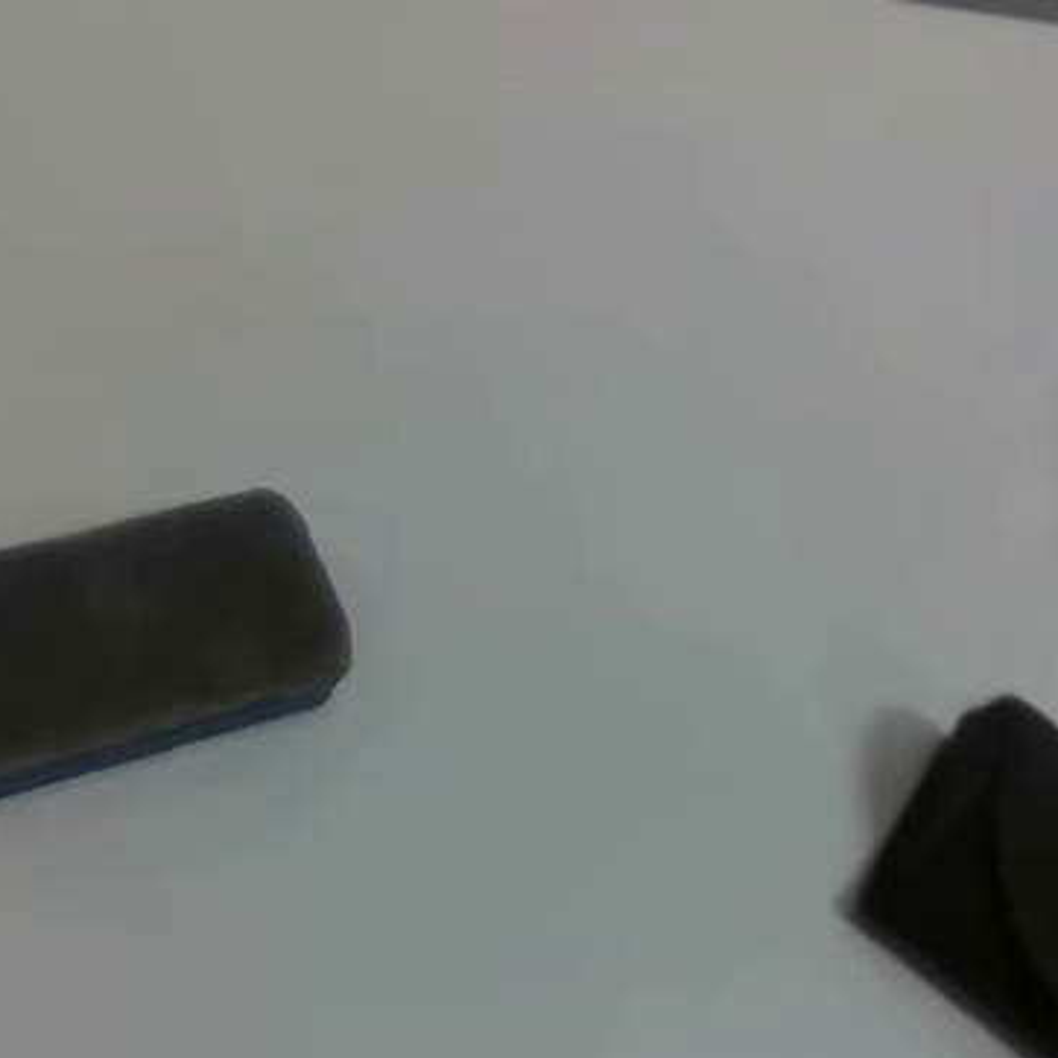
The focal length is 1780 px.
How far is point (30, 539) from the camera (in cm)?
44.4
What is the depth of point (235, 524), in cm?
43.9
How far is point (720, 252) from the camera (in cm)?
56.0
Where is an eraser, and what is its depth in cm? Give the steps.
Position in the image: (94, 653)
Opposite edges: (68, 536), (130, 762)
Size in pixels = √((130 − 68)² + (762 − 536)²) = 234 px
True size ≈ 5.6 cm
Distance = focal length × true size / size in pixels = 1780 × 5.6 / 234 = 42.6 cm
